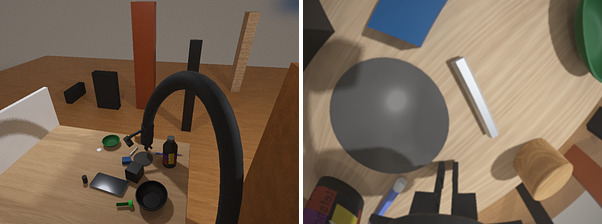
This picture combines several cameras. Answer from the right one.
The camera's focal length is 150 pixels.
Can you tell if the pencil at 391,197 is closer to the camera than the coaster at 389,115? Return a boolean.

false

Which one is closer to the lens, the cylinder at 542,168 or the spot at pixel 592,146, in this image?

The cylinder at 542,168, it seems.

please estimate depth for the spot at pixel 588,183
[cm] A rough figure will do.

It's roughly 94 centimetres from the lens.

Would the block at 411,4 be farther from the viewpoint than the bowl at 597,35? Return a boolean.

false

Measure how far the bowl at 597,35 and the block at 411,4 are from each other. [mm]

I'd say 170 millimetres.

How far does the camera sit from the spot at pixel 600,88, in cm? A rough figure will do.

12 centimetres or so.

